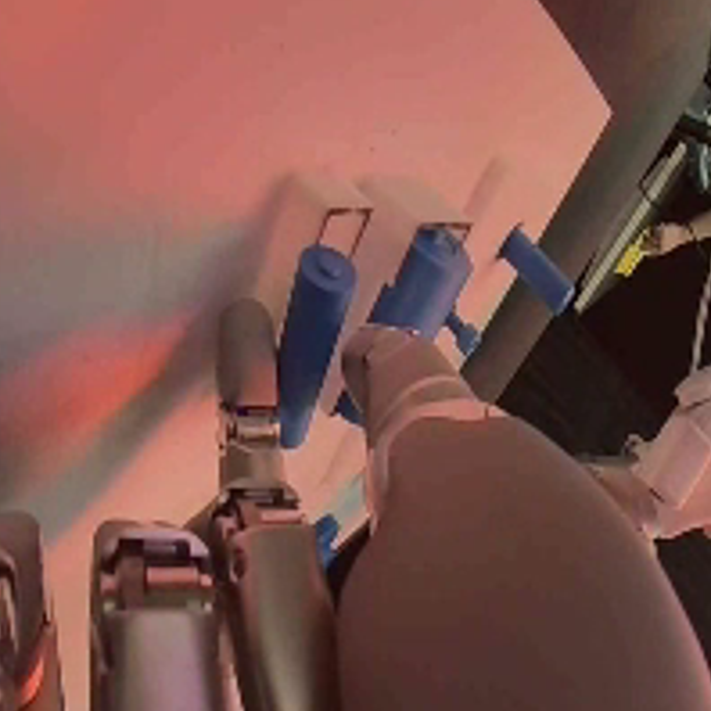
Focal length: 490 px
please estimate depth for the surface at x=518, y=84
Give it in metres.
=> 0.173 metres
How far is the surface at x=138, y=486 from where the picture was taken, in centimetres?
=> 13.5 centimetres
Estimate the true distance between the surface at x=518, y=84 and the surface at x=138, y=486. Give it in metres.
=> 0.176 metres
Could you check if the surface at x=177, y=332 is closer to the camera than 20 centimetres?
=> yes
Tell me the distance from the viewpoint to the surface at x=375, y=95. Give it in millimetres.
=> 121 millimetres
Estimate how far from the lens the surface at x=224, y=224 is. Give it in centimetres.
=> 10.8 centimetres
